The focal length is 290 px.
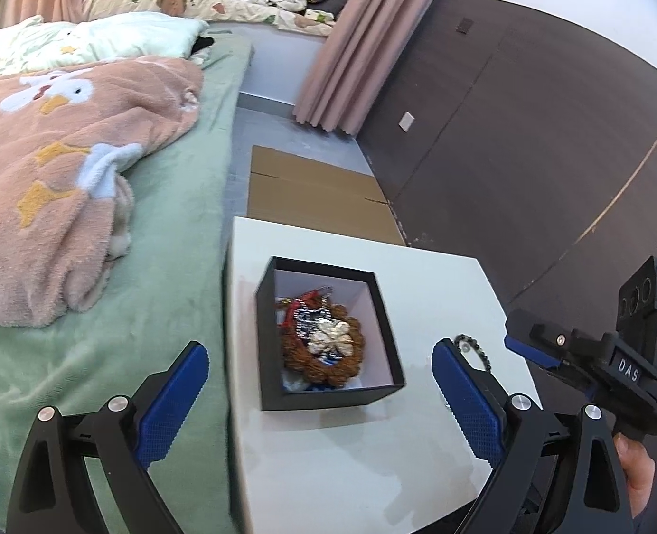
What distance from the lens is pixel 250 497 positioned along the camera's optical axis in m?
0.163

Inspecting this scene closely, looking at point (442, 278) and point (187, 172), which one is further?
point (442, 278)

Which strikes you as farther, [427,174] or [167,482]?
[427,174]

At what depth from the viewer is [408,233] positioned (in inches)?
50.04

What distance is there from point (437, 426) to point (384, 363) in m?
0.114

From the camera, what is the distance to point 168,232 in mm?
286

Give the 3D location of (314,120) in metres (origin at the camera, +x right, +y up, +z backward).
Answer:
(-0.078, 0.865, -1.570)

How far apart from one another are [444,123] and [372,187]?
1.723 ft

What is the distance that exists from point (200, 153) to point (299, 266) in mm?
286

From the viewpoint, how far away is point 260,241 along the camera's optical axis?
33.1cm

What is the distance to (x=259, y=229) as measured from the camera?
340mm

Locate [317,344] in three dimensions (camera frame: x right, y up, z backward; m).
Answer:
(-0.009, -0.066, -0.242)

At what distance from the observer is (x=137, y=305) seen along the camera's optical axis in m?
0.222

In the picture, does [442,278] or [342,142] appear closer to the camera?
[442,278]

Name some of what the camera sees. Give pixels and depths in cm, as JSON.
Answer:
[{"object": "white rectangular tabletop", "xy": [341, 470], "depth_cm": 20.6}, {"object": "pale clover-shaped charm", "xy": [331, 340], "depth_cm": 24.7}]

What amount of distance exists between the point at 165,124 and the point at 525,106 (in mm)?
1058

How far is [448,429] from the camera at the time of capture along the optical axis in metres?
0.270

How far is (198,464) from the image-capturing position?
16.8 centimetres
